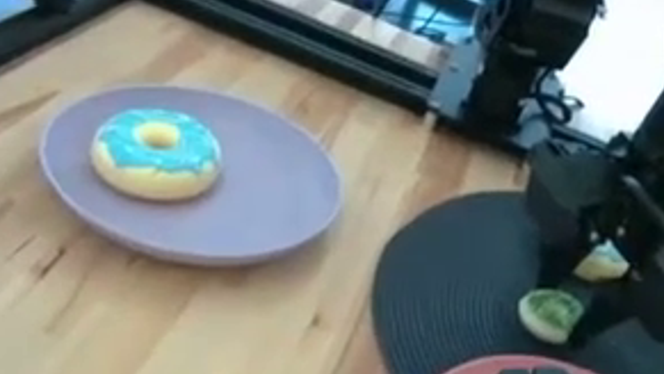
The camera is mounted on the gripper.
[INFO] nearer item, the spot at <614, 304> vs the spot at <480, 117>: The spot at <614, 304>.
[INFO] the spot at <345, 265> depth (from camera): 21 inches.
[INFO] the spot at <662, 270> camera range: 17 inches.
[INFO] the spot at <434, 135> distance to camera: 28 inches.
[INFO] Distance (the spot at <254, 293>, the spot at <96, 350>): 4 inches.
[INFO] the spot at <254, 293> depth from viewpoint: 19 inches.
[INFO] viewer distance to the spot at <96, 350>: 16 inches.
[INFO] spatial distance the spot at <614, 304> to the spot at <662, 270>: 2 inches.
